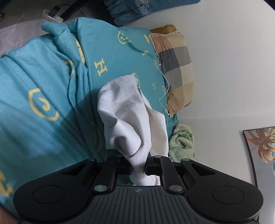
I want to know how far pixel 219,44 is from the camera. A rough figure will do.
90 centimetres.
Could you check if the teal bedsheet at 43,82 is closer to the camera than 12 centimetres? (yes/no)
No.
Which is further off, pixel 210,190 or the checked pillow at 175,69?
The checked pillow at 175,69.
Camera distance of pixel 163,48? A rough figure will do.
86 centimetres.
